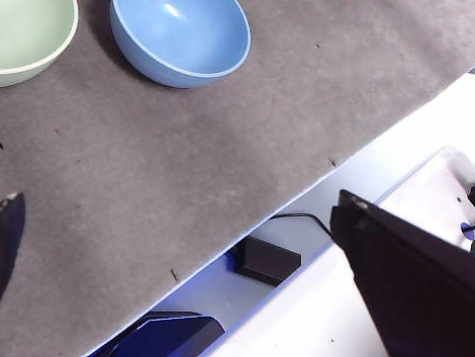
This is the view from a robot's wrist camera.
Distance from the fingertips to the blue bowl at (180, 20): 37.0 cm.
